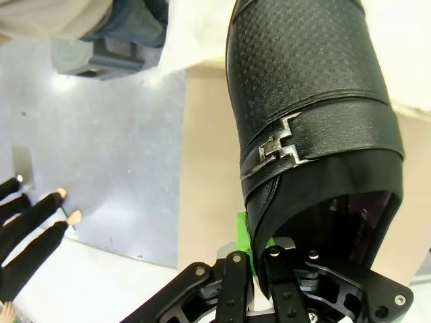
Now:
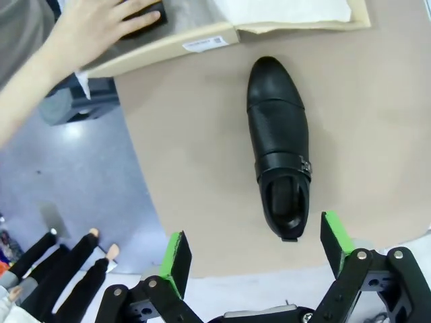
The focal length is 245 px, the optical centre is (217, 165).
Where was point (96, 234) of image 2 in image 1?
[63, 195]
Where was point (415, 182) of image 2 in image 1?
[408, 253]
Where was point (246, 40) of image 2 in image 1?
hidden
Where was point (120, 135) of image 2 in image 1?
[122, 105]
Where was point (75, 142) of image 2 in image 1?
[72, 96]
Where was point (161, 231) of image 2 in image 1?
[132, 210]
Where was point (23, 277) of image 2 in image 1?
out of view
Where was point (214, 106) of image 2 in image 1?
hidden
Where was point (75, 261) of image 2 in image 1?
[36, 217]
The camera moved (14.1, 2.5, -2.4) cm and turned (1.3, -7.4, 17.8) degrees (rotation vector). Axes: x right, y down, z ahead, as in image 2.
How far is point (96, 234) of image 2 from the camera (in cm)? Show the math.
Match in image 1: (63, 195)
Lens distortion: too large to triangulate
Depth: about 175.6 cm
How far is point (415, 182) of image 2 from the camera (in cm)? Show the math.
Match in image 1: (408, 253)
Lens distortion: too large to triangulate
Depth: about 37.7 cm
